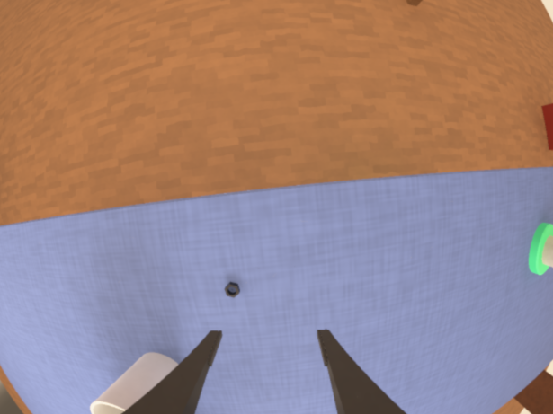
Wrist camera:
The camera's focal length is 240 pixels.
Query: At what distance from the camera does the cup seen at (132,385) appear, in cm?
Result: Roughly 15.7 cm.
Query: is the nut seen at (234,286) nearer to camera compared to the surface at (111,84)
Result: Yes.
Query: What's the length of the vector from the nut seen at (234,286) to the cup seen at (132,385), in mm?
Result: Roughly 150 mm.
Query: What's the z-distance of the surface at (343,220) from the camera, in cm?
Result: Roughly 21.9 cm.
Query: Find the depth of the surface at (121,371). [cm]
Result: Roughly 22.9 cm.
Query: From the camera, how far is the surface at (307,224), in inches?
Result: Roughly 8.6 in.
